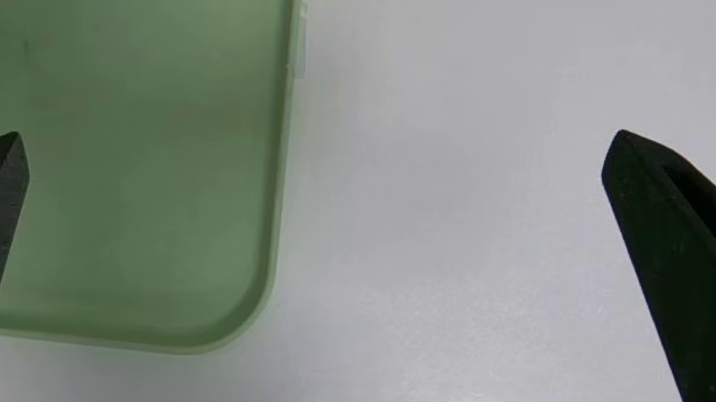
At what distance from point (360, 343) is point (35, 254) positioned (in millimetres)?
136

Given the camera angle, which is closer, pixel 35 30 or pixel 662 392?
pixel 35 30

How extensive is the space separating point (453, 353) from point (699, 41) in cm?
15.9

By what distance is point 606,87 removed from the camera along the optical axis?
319 mm

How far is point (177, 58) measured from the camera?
30.1cm

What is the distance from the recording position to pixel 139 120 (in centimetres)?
29.8

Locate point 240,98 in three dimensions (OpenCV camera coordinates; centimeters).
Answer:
(-4.8, -4.2, 30.3)

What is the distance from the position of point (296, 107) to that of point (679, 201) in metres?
0.214

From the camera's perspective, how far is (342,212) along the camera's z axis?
306 millimetres

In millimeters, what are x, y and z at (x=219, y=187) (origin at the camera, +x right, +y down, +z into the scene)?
(-56, -6, 301)

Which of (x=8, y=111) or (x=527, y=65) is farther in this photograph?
(x=527, y=65)

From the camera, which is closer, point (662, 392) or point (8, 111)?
point (8, 111)

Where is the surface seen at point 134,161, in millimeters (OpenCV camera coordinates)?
(-91, -16, 297)

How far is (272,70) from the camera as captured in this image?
0.999 ft

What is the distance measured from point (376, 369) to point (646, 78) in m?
0.159

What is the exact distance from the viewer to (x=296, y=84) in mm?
306

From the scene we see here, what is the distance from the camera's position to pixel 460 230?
0.311m

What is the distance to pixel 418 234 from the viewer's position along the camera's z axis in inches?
12.17

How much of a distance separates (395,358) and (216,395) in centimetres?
7.3

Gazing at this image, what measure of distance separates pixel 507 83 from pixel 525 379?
11.8cm

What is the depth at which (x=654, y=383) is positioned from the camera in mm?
316
